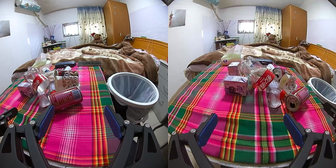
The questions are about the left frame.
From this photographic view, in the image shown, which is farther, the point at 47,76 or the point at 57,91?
the point at 47,76

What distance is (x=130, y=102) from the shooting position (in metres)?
0.204

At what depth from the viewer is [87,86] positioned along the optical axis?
307mm

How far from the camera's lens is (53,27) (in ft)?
7.055

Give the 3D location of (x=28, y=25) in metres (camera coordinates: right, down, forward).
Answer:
(-1.418, -1.570, 1.292)

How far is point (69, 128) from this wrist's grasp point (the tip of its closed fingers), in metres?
0.073

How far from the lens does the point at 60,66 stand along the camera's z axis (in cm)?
50.4

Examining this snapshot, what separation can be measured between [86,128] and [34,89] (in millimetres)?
247

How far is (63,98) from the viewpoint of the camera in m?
0.186

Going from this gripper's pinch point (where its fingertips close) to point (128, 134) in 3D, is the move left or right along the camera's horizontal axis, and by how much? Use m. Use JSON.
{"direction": "right", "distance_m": 0.051}

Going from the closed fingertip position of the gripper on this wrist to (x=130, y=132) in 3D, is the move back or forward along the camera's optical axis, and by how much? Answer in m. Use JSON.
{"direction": "back", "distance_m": 0.072}

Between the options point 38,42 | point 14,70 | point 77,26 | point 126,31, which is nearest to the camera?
point 14,70

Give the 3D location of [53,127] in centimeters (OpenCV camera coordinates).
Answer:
(-7.1, 10.3, 15.8)

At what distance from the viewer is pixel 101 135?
141mm

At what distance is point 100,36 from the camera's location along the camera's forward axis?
7.473ft

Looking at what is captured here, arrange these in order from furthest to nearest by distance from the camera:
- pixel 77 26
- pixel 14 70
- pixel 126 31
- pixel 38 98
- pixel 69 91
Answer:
1. pixel 77 26
2. pixel 126 31
3. pixel 14 70
4. pixel 38 98
5. pixel 69 91

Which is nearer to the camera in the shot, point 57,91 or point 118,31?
point 57,91

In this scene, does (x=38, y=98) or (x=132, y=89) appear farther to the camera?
(x=132, y=89)

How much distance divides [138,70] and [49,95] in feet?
2.625

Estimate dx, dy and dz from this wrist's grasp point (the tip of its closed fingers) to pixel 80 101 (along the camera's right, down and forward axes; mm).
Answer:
(-1, 6, 84)

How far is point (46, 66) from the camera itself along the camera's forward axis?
0.403 meters

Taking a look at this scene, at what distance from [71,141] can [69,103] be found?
0.308 ft

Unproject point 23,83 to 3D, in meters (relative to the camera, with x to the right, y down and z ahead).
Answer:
(-0.247, -0.005, 0.258)

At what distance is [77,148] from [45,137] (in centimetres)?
7.5

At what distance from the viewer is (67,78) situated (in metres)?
0.256

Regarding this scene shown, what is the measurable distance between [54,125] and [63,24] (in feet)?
9.939

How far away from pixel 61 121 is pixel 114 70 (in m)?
0.632
